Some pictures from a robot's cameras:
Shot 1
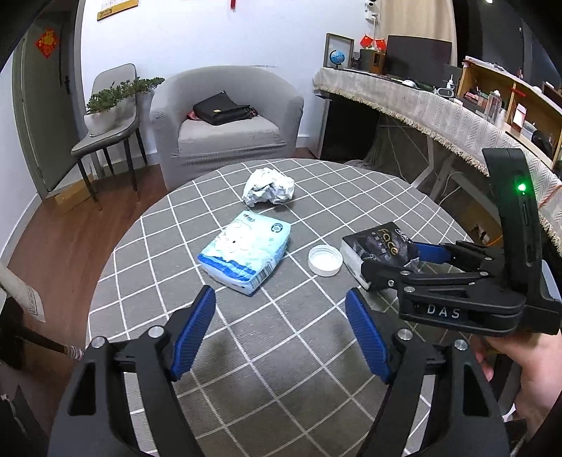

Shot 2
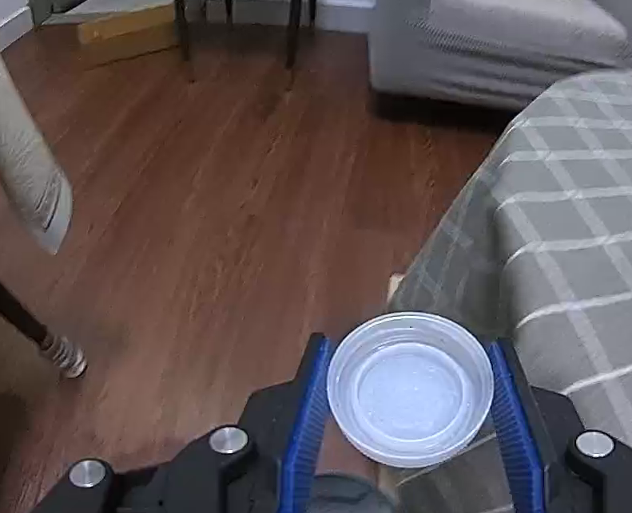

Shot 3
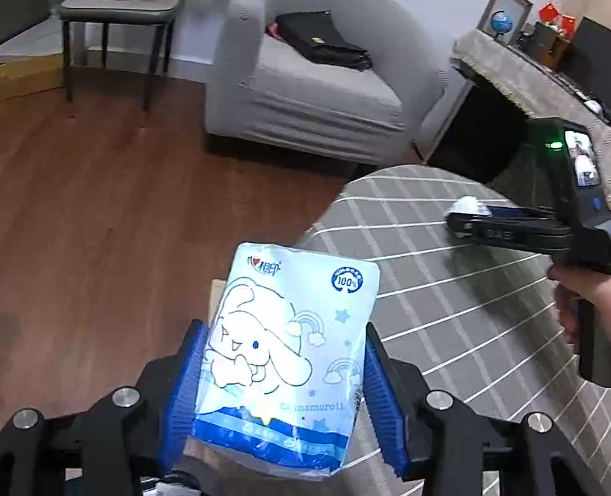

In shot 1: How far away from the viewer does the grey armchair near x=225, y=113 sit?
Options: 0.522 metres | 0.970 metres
0.970 metres
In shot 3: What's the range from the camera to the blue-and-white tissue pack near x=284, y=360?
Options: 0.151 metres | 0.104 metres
0.104 metres
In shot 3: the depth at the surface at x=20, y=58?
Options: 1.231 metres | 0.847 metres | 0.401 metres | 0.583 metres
1.231 metres
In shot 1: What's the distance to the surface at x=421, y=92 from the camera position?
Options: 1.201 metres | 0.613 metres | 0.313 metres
0.613 metres
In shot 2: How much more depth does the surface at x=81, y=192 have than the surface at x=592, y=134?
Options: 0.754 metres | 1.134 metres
0.754 metres
